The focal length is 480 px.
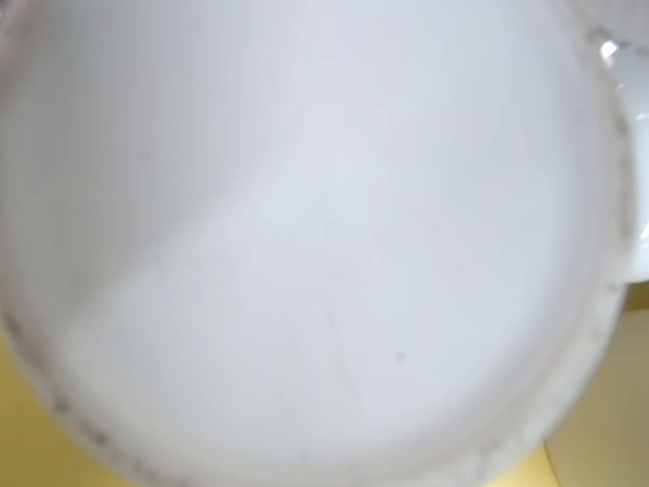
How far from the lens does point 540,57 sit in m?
0.055

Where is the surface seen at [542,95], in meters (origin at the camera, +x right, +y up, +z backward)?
(0.023, 0.015, -0.054)

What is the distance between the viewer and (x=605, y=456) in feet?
0.542

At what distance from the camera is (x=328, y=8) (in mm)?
54

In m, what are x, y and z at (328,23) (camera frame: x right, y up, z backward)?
(0.000, 0.023, -0.053)

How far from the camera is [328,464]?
0.151 feet

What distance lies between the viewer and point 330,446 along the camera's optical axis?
47 millimetres

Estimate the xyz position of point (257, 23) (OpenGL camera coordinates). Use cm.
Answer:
(-0.8, 2.3, -5.2)

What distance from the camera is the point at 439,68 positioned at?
54 mm

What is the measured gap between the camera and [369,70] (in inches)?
2.11

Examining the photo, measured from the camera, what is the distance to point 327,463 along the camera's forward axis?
0.151 feet

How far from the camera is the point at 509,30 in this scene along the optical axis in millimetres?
55
